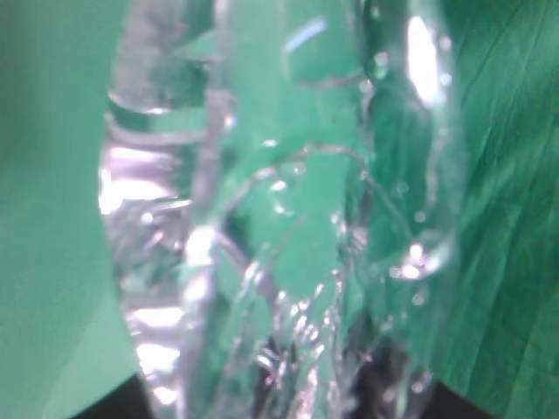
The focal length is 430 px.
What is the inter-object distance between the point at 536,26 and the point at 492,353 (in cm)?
27.0

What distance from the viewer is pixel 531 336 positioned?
33.7 centimetres

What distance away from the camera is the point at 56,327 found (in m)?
0.20

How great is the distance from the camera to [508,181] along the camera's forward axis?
1.168 feet

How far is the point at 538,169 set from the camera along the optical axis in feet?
1.14

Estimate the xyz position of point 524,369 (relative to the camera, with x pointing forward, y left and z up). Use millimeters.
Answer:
(337, -189, -137)

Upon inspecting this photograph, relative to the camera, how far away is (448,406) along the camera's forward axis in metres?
0.07

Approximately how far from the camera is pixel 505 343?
0.34 meters

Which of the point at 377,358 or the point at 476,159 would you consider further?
the point at 476,159

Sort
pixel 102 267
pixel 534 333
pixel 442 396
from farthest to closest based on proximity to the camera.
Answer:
pixel 534 333 > pixel 102 267 > pixel 442 396

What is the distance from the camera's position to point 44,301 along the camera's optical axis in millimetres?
188

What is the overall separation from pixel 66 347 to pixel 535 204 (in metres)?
0.34

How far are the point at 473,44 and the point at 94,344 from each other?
1.213ft

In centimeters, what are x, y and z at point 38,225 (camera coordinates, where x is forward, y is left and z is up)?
(17.8, 10.0, -1.3)

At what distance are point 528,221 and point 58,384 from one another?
343mm

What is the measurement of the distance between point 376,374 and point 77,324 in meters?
0.17

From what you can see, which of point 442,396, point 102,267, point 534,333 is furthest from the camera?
point 534,333

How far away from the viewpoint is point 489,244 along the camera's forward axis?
0.36m

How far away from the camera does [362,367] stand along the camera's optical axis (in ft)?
0.27

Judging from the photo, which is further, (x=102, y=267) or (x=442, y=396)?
(x=102, y=267)

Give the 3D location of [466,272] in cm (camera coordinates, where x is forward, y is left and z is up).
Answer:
(36.2, -15.6, -6.6)

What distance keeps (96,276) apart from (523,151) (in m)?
0.33

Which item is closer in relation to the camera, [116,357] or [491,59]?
[116,357]
